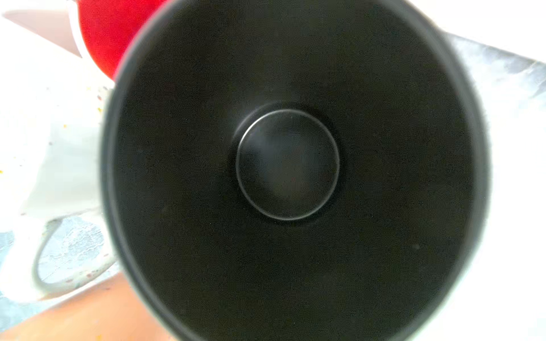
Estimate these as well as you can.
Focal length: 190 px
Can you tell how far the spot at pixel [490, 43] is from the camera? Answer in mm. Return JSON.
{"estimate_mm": 125}

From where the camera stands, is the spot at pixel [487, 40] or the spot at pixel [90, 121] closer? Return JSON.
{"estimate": "spot at pixel [90, 121]"}

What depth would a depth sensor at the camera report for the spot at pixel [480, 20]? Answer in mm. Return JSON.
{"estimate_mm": 130}

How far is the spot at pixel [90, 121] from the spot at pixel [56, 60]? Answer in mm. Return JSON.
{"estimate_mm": 25}

